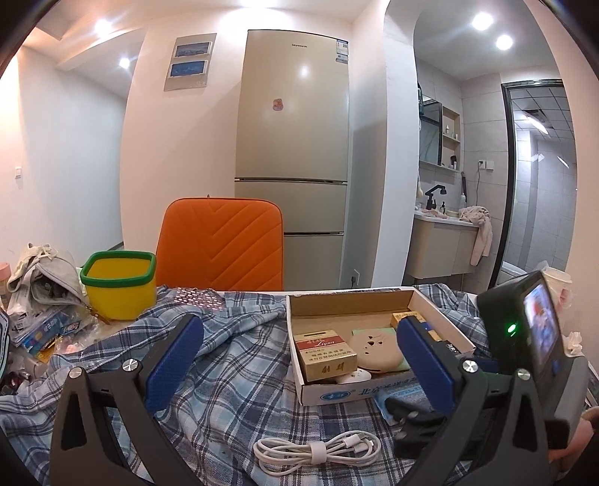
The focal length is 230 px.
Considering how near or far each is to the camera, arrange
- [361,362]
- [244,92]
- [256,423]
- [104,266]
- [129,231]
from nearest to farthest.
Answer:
[256,423]
[361,362]
[104,266]
[244,92]
[129,231]

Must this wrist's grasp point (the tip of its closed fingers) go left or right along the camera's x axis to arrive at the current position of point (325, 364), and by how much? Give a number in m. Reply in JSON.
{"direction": "right", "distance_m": 0.027}

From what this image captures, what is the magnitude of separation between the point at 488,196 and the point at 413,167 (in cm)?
102.2

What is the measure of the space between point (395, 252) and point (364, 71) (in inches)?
49.43

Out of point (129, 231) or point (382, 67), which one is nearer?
point (382, 67)

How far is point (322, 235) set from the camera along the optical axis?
109.6cm

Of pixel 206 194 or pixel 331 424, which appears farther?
pixel 206 194

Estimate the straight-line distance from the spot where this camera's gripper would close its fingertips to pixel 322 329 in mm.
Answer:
231

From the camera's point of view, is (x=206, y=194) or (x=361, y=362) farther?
(x=206, y=194)

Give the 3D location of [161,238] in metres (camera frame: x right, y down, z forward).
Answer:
(-0.374, -0.030, 0.551)

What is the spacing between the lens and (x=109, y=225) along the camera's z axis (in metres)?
2.38

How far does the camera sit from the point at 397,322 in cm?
33.1

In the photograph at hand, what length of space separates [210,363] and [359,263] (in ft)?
4.41

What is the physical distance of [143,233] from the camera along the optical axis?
138.7cm

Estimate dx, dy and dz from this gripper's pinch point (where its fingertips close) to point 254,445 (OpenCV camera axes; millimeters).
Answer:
(-37, 131, 9)

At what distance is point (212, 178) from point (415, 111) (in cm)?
135.3

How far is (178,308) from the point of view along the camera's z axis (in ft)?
1.03

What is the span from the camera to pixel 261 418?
0.604 ft

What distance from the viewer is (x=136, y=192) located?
129.2 centimetres

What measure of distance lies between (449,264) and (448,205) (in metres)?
0.66

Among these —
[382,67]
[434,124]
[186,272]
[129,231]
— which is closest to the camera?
[186,272]

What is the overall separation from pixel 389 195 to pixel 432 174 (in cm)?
87.0

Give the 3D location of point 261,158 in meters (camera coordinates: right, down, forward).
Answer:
(-0.161, -0.397, 0.943)

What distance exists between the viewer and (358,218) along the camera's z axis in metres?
1.49

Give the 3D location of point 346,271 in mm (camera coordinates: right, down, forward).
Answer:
(360, 168, 1691)

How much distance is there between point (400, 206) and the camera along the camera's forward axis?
121.7 cm

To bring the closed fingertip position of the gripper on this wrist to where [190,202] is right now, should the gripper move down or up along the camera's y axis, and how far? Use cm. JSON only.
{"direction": "up", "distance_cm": 16.0}
